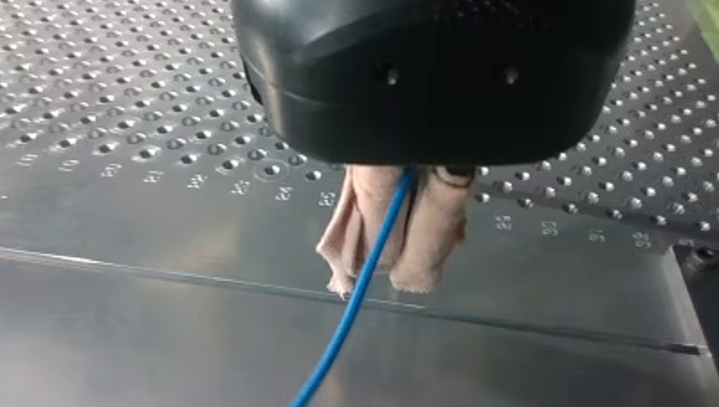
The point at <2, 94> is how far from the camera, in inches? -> 11.6 inches
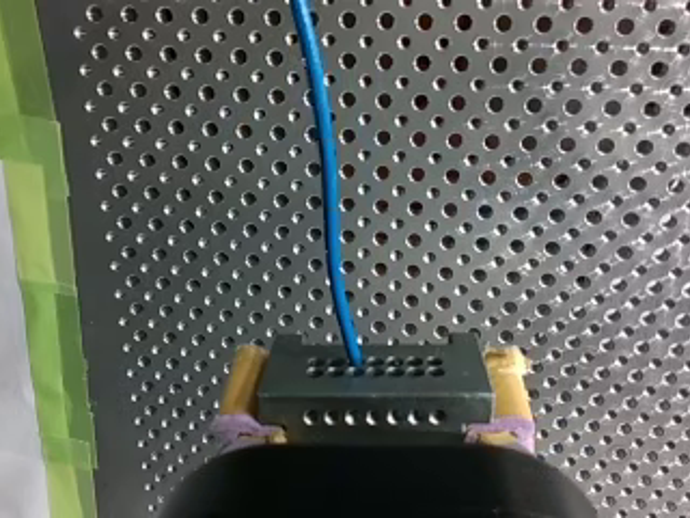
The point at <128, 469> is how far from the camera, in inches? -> 19.2 inches
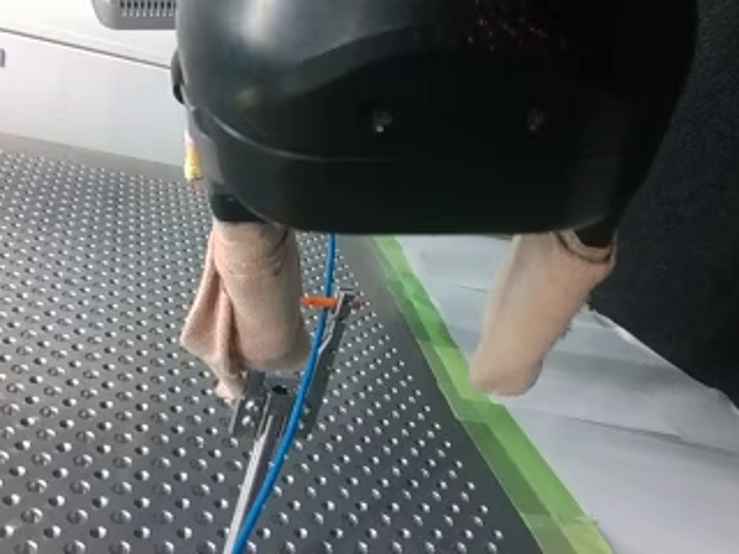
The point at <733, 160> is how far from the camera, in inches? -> 29.8 inches
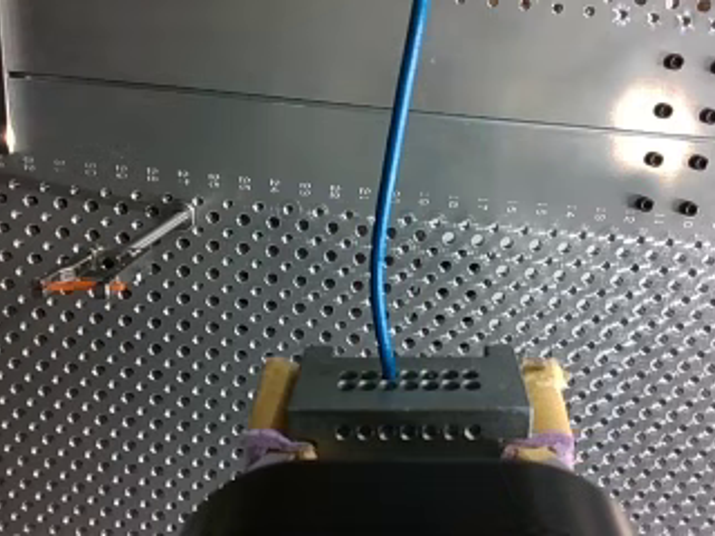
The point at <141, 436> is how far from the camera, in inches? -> 20.2 inches
